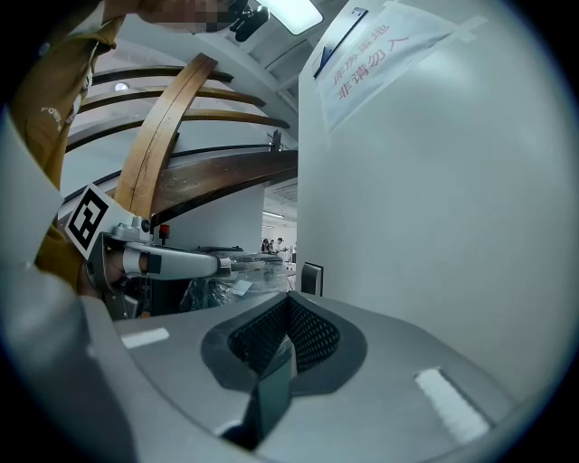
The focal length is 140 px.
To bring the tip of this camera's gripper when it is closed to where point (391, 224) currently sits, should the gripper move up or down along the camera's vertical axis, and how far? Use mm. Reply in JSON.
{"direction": "up", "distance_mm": 58}

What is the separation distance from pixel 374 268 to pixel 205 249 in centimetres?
182.2

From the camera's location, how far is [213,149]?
1.884 metres

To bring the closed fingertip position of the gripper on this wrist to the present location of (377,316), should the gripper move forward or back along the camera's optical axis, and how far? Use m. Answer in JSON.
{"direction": "back", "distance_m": 0.041}

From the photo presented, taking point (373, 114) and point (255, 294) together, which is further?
point (255, 294)

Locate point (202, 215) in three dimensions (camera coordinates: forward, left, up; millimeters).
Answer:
(1730, 1235, 187)

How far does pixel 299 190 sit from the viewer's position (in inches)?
14.93

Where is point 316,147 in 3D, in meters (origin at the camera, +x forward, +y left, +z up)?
(0.307, -0.065, 0.201)

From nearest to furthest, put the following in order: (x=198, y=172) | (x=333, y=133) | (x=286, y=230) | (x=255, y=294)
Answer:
(x=333, y=133) → (x=198, y=172) → (x=255, y=294) → (x=286, y=230)

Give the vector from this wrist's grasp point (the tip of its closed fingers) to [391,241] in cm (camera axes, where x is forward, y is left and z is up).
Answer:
(2.9, -12.3, 3.8)

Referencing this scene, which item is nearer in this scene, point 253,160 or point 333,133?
point 333,133

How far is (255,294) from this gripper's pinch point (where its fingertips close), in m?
0.864

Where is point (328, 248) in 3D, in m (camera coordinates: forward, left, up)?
(0.245, -0.072, -0.036)

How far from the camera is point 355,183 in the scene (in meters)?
0.194

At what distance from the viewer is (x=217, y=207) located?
1919 mm

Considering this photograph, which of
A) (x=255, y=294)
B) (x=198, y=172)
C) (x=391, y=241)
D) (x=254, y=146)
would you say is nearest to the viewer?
(x=391, y=241)

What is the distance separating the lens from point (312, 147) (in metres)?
0.324

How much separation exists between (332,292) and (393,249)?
0.133 m

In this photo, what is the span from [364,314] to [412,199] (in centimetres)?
12.6

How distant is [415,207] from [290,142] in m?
3.659

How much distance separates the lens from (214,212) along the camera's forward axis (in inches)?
74.21

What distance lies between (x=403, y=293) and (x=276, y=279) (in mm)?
994

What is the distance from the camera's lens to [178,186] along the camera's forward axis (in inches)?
22.41

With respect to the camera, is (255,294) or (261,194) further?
(261,194)

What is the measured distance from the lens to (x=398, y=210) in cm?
12.9

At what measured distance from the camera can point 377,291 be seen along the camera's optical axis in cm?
14.4

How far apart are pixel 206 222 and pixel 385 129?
2104 mm
